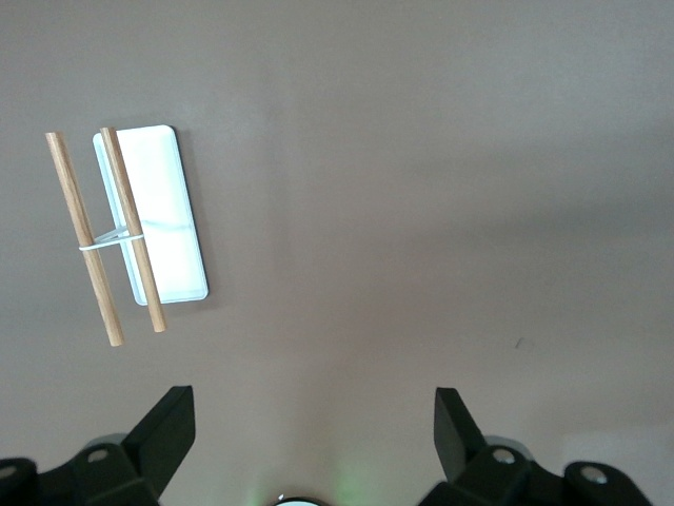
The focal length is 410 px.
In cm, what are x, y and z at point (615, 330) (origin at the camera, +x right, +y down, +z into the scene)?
(41.0, 10.8, 60.2)

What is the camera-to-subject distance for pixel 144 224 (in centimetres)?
55.8

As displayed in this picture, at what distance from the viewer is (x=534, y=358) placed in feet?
2.02

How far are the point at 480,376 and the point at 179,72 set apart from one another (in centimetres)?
60.1

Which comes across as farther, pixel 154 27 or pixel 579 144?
pixel 579 144

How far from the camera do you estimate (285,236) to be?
56.7cm

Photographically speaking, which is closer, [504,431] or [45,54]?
[45,54]

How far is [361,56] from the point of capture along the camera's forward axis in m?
0.51

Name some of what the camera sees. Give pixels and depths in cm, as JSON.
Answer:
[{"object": "rack", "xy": [169, 227], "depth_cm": 55.9}]

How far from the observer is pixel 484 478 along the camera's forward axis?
96 millimetres

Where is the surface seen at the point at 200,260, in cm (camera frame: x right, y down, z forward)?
(-19.6, 0.5, 57.2)

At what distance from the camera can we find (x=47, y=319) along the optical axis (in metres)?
0.60

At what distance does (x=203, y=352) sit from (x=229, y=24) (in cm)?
45.1

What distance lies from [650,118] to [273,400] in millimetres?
655

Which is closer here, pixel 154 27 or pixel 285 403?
pixel 154 27

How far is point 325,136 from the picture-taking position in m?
0.53

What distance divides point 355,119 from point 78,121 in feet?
1.19

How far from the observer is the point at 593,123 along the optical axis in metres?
0.52
